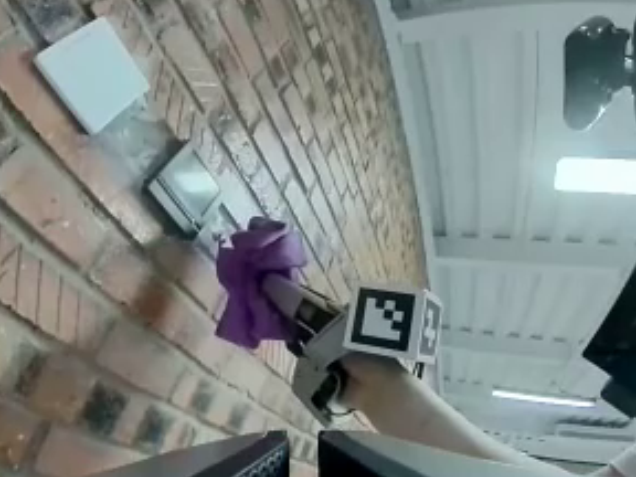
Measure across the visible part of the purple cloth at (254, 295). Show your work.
True span ≈ 15.1 cm
Opposite edges: (245, 345), (269, 219)
Span in the image = √((269 - 245)² + (345 - 219)²) = 128 px
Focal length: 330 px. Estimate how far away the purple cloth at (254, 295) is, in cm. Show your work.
Distance = focal length · true span / span in the image = 330 · 15.1 / 128 = 38.9 cm
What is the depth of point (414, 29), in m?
1.193
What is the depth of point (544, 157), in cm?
149.3
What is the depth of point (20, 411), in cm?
23.0
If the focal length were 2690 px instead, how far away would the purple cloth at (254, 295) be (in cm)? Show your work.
Distance = focal length · true span / span in the image = 2690 · 15.1 / 128 = 317.3 cm
